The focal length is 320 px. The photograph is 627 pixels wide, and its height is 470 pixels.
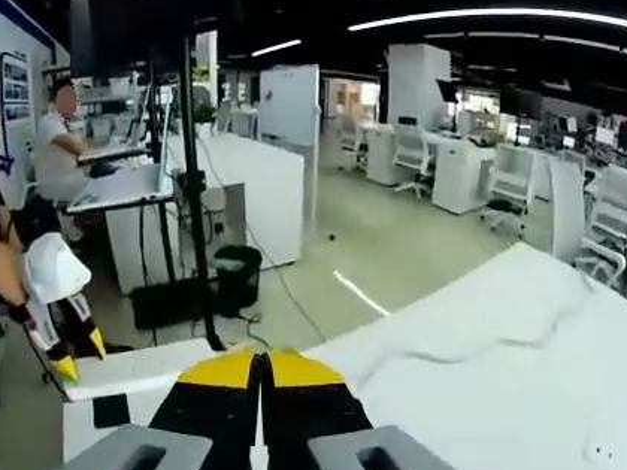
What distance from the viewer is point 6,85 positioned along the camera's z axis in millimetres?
1693

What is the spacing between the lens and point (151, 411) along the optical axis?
31.5cm

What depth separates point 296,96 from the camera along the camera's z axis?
2.195 meters

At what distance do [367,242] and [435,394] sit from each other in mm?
2209

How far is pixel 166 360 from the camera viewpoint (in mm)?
388

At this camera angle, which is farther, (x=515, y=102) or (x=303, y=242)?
(x=515, y=102)

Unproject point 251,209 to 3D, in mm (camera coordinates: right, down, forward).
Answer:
(-373, -153, 1868)

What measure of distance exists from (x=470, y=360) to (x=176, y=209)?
64.49 inches

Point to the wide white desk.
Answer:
[530,369]

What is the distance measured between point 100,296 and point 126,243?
0.416m

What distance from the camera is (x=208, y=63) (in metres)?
2.644

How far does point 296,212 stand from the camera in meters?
2.051

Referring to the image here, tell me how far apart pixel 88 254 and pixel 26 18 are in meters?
3.151

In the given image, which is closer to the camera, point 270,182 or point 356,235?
point 270,182

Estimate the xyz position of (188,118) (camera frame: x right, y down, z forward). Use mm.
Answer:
(-329, -313, 755)

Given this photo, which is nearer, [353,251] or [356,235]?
[353,251]

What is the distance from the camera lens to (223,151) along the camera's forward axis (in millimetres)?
2031

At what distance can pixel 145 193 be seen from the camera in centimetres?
66.3
